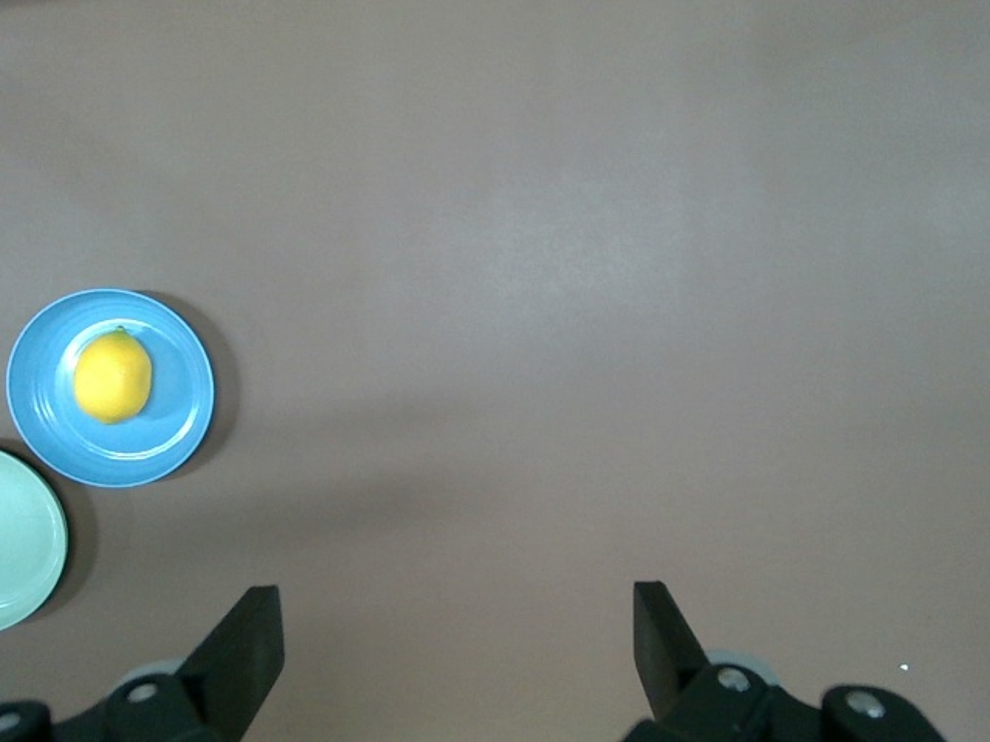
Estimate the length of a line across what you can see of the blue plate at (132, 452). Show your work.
Real span ≈ 19.7 cm
Opposite edges: (109, 289), (109, 486)
Span in the image = 486 - 289 = 197 px
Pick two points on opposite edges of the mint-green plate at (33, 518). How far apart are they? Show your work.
Real span ≈ 14.5 cm
Opposite edges: (34, 470), (34, 611)
Span in the image = 611 - 470 = 141 px
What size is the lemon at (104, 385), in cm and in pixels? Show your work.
Real span ≈ 7.7 cm
Opposite edges: (81, 409), (143, 348)
Span in the image = sqrt((143 - 81)^2 + (409 - 348)^2) = 87 px
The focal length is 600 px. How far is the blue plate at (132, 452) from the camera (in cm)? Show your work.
Distance = focal length * real span / span in the image = 600 * 19.7 / 197 = 60.0 cm
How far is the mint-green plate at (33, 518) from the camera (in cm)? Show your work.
Distance = focal length * real span / span in the image = 600 * 14.5 / 141 = 61.7 cm
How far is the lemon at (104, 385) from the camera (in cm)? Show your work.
Distance = focal length * real span / span in the image = 600 * 7.7 / 87 = 53.1 cm
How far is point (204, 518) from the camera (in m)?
0.626
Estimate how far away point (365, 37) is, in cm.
59.1
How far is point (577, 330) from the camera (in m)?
0.625
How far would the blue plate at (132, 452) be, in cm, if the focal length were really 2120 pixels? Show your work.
Distance = focal length * real span / span in the image = 2120 * 19.7 / 197 = 212.0 cm
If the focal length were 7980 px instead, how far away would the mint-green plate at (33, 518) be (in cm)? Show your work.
Distance = focal length * real span / span in the image = 7980 * 14.5 / 141 = 820.6 cm
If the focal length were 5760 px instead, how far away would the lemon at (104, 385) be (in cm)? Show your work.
Distance = focal length * real span / span in the image = 5760 * 7.7 / 87 = 509.8 cm
